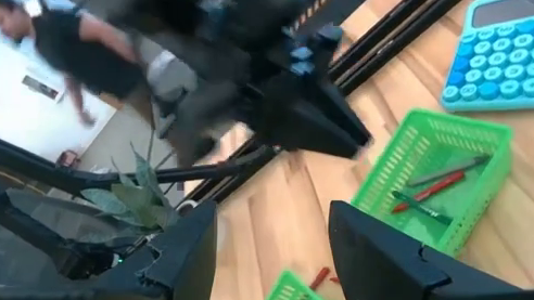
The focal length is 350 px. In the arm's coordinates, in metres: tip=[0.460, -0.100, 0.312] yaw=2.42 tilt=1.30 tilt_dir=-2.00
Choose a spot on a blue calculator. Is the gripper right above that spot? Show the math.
Blue calculator: pixel (508, 42)
Spot straight below the gripper: below the image
Gap right in the image ≈ 0.132 m
Gap up in the image ≈ 0.298 m
Image right, in the arm's axes = (cos(yaw), sin(yaw)) = (cos(2.42), sin(2.42)) = (-0.751, 0.661)
Image up, in the arm's axes = (-sin(yaw), cos(yaw)) = (-0.661, -0.751)
Move = gap right · image right + gap up · image up = 0.132 · (-0.751, 0.661) + 0.298 · (-0.661, -0.751) = (-0.296, -0.137) m
New position = tip + move = (0.460, -0.100) + (-0.296, -0.137) = (0.164, -0.237) m
Length of the move = √((-0.296)² + (-0.137)²) = 0.326 m
Lined up (within 0.02 m)? 0.326 ≥ 0.02, so no
